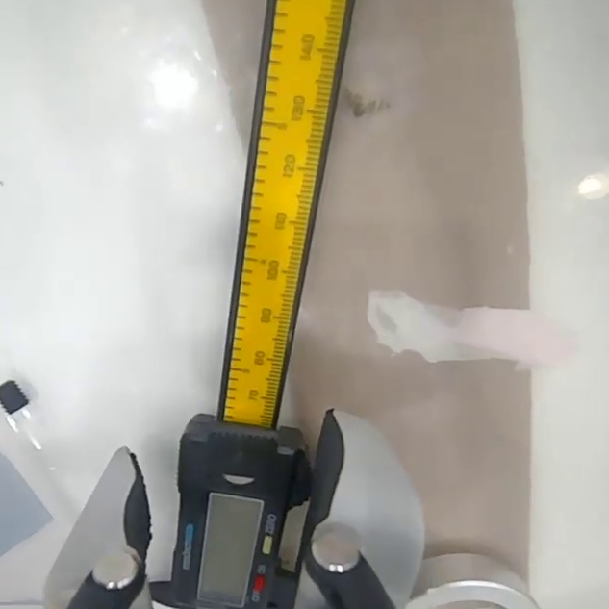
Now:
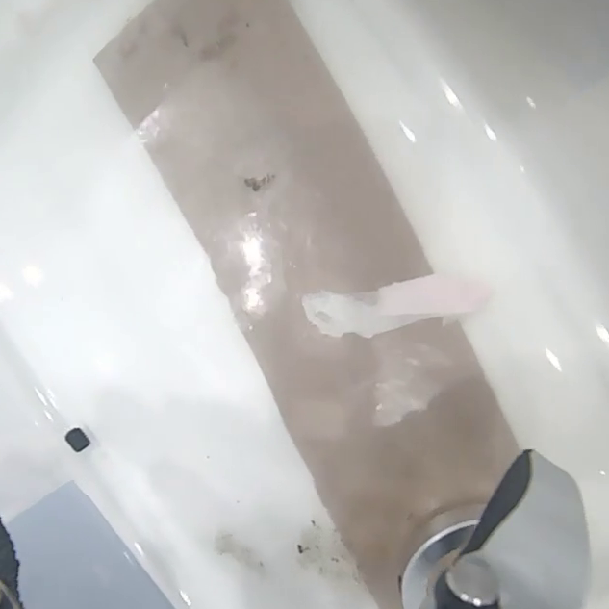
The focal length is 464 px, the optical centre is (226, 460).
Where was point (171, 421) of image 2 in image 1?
[151, 401]
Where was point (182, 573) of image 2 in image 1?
hidden
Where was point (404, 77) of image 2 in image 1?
[597, 38]
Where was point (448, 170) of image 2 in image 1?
[596, 188]
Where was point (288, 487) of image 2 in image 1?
hidden
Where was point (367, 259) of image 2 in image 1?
[465, 266]
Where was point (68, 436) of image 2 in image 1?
out of view
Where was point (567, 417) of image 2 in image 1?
[583, 486]
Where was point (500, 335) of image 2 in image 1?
[563, 395]
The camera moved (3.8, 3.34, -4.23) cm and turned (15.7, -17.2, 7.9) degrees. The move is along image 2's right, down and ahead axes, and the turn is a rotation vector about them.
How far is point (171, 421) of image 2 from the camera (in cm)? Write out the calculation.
In image 1: (151, 401)
Lens distortion: small
Without the rotation = (151, 401) rotated by (-15.7, 17.2, -7.9) degrees = (293, 531)
Shift in x = 293 - 171 = 122 px
Pixels from centre = 293 - 226 = 67 px
Depth = (focal length × move right - pixels from centre × move ahead) / shift = (464 × 3.8 - 67 × (-4.23)) / 122 = (1763.2 - (-283.41)) / 122 = 2046.61 / 122 = 16.8 cm
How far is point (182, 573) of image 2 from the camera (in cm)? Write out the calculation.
In image 1: hidden, so can't triangulate
Depth by eye ≈ 18.3 cm
